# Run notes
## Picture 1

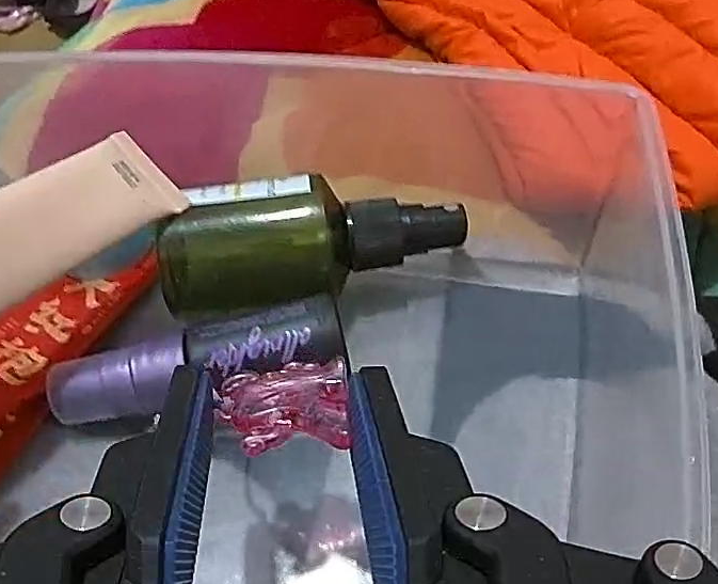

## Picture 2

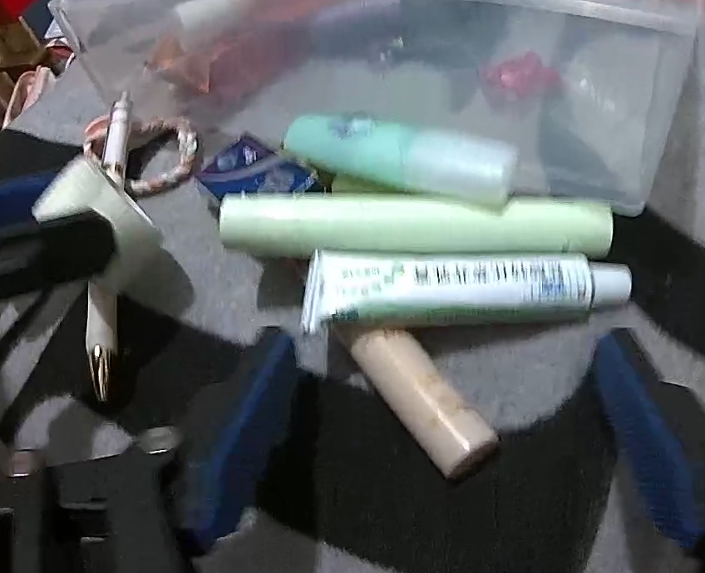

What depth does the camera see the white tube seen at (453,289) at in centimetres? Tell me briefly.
The white tube seen at (453,289) sits about 12 centimeters away.
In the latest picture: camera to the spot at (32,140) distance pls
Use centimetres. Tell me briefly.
26 centimeters from the camera.
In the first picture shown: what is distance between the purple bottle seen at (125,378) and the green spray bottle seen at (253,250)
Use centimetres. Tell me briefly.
Somewhere around 5 centimeters.
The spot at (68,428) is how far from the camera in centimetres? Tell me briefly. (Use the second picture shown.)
That's 15 centimeters.
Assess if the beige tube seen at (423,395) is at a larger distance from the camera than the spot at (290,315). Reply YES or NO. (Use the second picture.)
NO
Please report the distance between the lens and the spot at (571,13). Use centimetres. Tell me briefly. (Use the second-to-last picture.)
Roughly 38 centimeters.
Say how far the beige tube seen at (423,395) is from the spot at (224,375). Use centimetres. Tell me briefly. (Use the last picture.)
roughly 6 centimeters
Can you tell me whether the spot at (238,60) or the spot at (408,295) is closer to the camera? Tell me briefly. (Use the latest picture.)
The spot at (408,295), by the look of it.
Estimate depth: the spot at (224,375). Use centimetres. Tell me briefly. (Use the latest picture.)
About 15 centimeters from the camera.
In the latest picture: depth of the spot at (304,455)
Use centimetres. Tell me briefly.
The camera is 13 centimeters from the spot at (304,455).
